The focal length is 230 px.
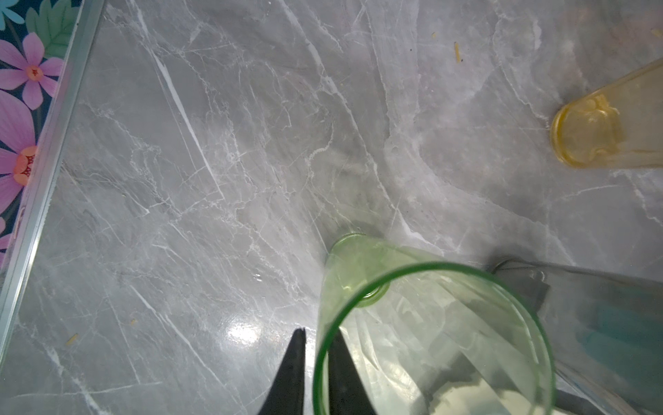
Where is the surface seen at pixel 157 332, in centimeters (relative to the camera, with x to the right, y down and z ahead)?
(-15.1, 10.8, 21.8)

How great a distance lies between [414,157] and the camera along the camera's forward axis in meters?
0.22

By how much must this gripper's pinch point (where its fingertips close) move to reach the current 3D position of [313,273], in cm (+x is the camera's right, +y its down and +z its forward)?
(-0.4, 0.5, 12.4)

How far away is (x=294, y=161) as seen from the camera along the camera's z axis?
0.701 feet

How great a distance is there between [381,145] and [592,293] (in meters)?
0.17

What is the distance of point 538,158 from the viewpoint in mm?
218

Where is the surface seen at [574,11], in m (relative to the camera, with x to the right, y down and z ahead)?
(0.235, -0.169, 0.213)

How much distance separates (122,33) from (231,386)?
317 mm

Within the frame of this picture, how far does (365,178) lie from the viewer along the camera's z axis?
0.708ft

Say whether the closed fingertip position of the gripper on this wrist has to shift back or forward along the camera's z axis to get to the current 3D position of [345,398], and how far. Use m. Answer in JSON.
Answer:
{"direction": "back", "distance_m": 0.033}

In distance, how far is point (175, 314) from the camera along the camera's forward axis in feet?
0.71

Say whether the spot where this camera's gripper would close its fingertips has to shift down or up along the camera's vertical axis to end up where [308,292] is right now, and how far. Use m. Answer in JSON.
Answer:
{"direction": "down", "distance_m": 0.022}

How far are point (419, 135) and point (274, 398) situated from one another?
0.711 feet

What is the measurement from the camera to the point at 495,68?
214 mm

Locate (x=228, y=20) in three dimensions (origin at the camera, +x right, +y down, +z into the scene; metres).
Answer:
(-0.080, -0.158, 0.207)

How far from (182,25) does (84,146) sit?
0.439ft

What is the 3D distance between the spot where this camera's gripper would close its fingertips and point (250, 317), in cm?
14.7

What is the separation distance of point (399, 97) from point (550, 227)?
18.5 centimetres

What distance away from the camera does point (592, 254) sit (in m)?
0.22

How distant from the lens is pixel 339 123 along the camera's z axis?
0.21 meters

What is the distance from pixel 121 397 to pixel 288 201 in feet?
0.77

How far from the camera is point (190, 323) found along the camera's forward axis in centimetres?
21.8
